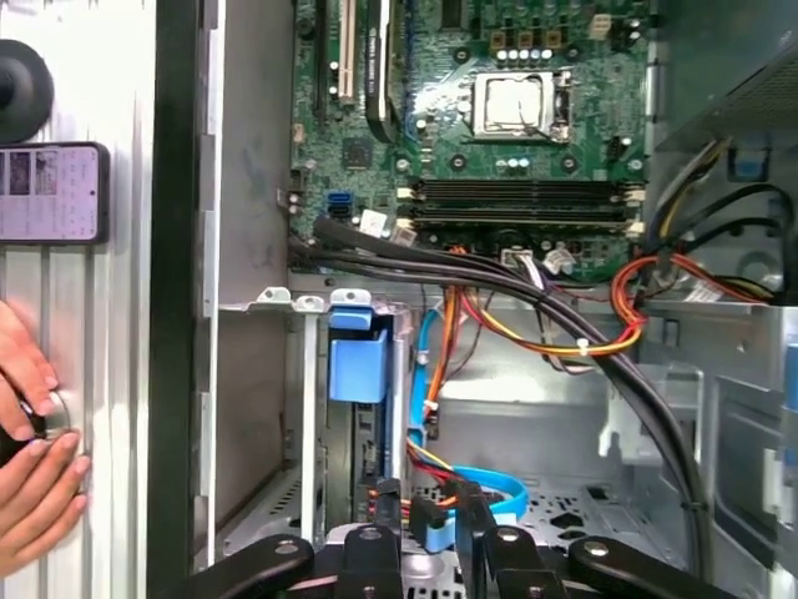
<question>Do you know how wide the bare processor socket is, in centimetres?</question>
<answer>6.5 cm, roughly.</answer>
<question>Is it the phone or the bare processor socket that's closer to the camera?</question>
<answer>The closer one is the bare processor socket.</answer>
<question>I'm wondering how far the bare processor socket at pixel (518, 102) is from the phone at pixel (50, 192). In centimetres, please.</question>
<answer>36.8 cm</answer>
